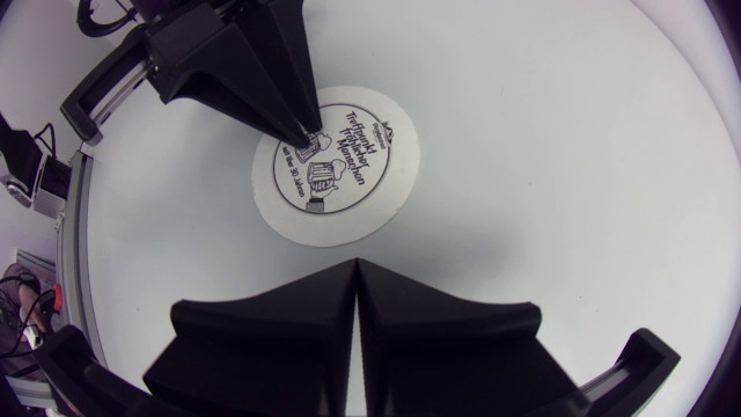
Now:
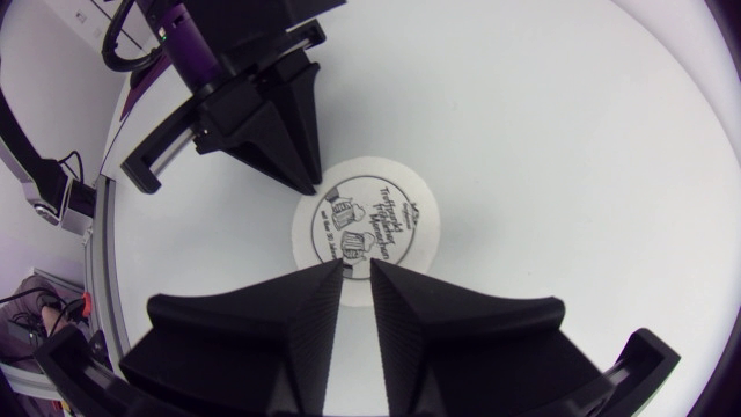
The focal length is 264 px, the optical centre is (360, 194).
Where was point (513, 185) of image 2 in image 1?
[567, 189]
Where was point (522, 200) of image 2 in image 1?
[576, 208]
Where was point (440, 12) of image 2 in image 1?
out of view
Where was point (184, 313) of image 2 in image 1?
on the gripper
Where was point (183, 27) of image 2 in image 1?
out of view
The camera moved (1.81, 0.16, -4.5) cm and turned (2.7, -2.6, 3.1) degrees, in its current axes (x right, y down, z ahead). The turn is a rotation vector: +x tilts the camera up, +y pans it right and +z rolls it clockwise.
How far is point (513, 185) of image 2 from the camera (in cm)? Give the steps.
Same point in image 1: (567, 189)
Lens distortion: too large to triangulate
Depth ≈ 15.2 cm
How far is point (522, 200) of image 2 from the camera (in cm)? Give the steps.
Same point in image 1: (576, 208)
Lens distortion: too large to triangulate
Depth ≈ 14.7 cm
